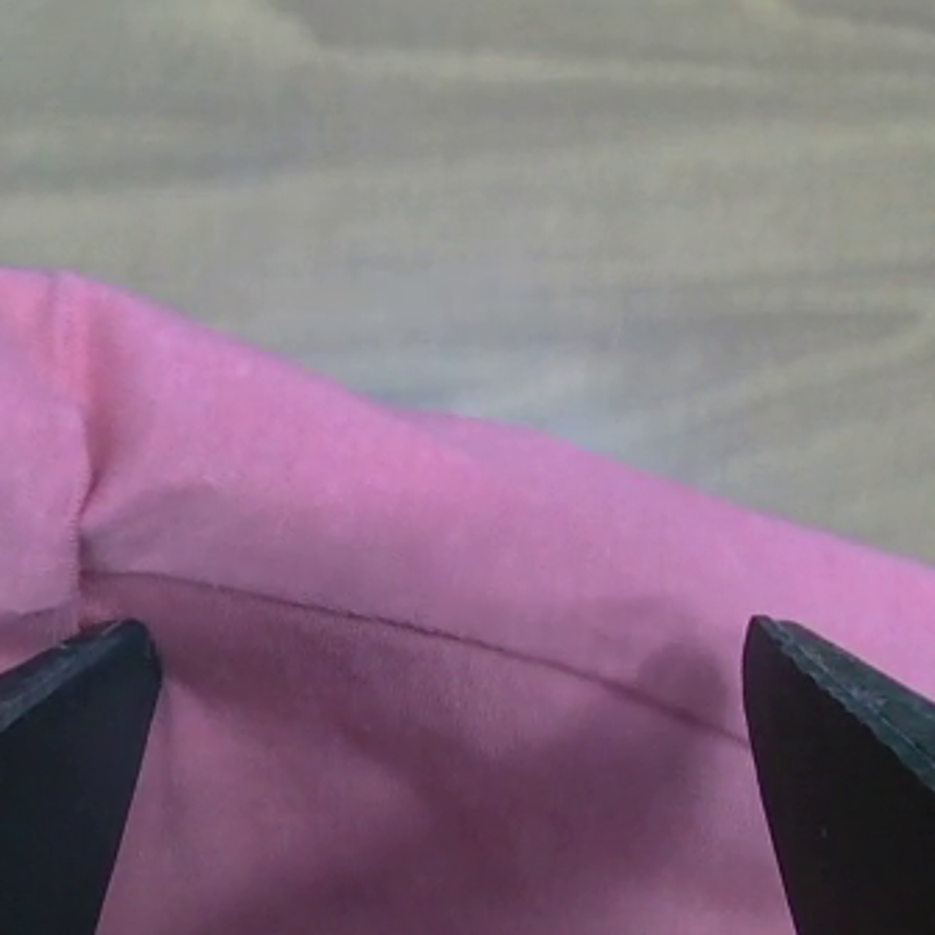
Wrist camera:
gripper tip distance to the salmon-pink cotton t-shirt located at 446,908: 45 mm
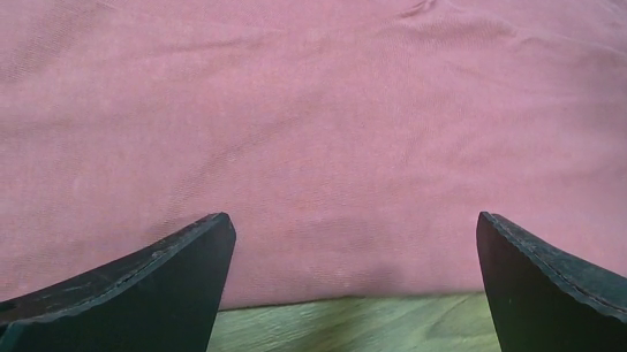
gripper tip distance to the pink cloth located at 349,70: 82 mm
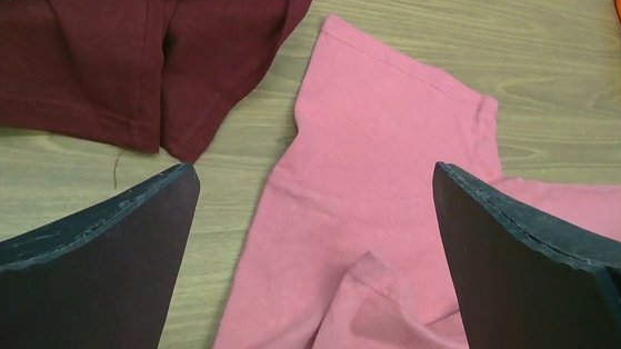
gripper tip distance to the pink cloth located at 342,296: 182 mm
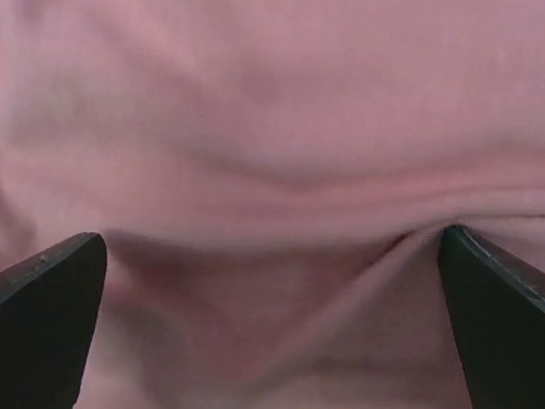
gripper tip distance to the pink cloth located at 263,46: 51 mm
